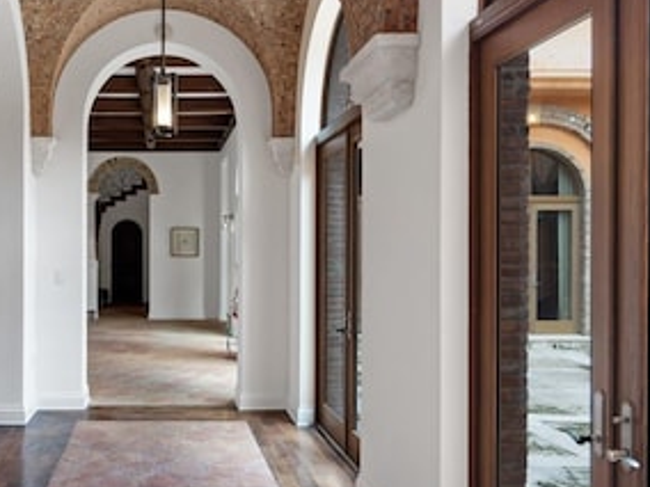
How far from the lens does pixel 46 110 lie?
6175mm

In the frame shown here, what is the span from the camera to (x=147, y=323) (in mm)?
14403

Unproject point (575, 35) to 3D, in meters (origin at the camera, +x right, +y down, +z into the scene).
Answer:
(0.80, -0.70, 2.59)

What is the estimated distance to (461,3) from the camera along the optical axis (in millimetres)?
3210

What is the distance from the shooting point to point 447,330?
3.17 meters

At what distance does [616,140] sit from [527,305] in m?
0.81

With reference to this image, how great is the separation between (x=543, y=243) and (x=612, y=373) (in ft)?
2.10

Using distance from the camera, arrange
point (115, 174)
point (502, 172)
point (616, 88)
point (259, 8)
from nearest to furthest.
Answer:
point (616, 88) → point (502, 172) → point (259, 8) → point (115, 174)

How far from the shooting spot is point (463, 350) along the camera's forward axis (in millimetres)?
3191

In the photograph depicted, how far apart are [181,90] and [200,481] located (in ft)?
23.1

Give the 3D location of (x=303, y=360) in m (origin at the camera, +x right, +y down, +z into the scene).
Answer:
(-0.23, 1.02, 6.30)

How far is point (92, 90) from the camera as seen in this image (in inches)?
261

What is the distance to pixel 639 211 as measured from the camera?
2256 millimetres

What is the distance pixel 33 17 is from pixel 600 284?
17.2 feet

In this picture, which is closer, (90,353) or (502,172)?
(502,172)

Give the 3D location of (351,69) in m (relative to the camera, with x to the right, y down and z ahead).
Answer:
(0.11, -0.90, 3.77)

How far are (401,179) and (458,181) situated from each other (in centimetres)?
42

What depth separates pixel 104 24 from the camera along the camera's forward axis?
658cm

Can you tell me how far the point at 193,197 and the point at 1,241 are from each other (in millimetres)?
10164

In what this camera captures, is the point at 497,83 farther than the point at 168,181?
No

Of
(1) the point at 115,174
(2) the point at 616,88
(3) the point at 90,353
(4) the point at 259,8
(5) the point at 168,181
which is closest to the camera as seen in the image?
(2) the point at 616,88

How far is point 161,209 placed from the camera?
15543mm

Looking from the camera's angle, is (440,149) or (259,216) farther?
(259,216)
